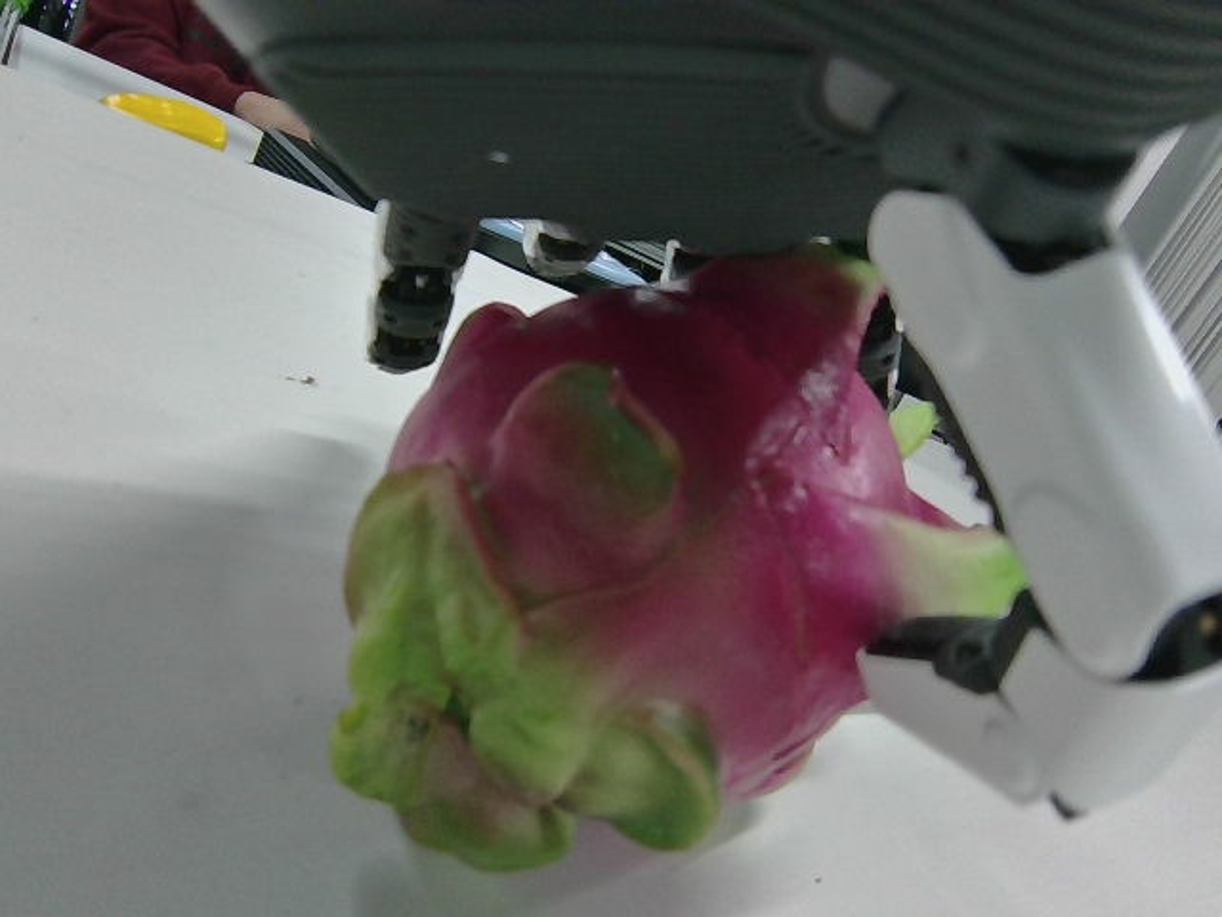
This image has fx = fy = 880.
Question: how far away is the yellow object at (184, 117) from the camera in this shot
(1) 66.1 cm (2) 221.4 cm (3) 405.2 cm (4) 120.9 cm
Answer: (1) 66.1 cm

